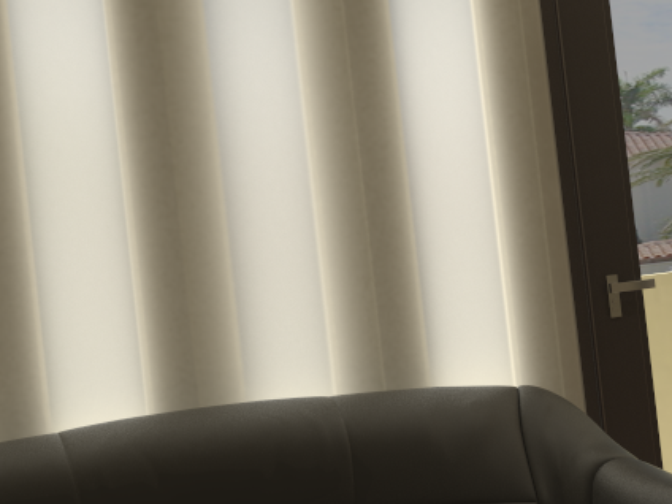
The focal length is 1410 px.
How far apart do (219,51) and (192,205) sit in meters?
0.45

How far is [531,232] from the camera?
13.9 feet

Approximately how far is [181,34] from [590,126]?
4.27ft

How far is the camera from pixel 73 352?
383cm

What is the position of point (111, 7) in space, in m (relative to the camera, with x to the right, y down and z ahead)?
(-0.63, -0.68, 3.90)

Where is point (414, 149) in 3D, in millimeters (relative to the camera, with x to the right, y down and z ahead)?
(230, -301, 4135)

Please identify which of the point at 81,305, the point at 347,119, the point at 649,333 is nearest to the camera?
the point at 81,305

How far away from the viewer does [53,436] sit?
11.7ft

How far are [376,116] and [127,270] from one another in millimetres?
857

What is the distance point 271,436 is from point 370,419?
273 mm

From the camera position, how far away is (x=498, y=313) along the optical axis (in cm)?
419

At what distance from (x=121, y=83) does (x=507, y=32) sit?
1181 millimetres

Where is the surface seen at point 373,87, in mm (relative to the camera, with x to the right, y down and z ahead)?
(108, -479, 4108)

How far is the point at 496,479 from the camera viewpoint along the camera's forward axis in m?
3.71

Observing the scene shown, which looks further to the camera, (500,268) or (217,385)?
(500,268)

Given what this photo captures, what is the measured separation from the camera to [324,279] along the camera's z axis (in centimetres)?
404

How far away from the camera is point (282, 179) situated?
4019 millimetres

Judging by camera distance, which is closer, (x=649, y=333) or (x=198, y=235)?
(x=198, y=235)

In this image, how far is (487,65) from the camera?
4.21 metres

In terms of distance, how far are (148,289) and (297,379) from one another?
1.63 feet

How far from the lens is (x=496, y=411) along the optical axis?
3.83 meters

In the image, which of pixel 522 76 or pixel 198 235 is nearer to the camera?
pixel 198 235

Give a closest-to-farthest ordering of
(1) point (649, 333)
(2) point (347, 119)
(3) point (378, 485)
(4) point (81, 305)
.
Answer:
(3) point (378, 485) → (4) point (81, 305) → (2) point (347, 119) → (1) point (649, 333)
